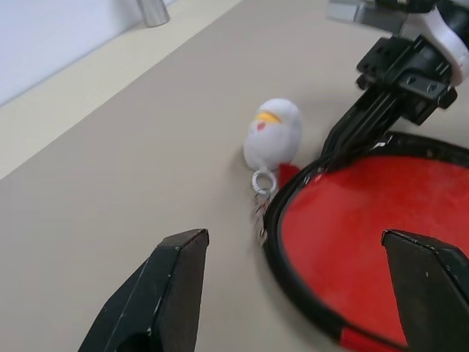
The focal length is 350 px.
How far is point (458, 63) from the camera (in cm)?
23.1
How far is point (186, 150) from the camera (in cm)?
36.0
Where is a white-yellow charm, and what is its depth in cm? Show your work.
Position in the image: (272, 133)
Edges: (272, 99), (272, 169)
Size in the image = 169 - 99 = 70 px
True size ≈ 6.1 cm
Distance from the camera = focal length · true size / size in the image = 350 · 6.1 / 70 = 30.5 cm
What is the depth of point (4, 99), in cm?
56.9
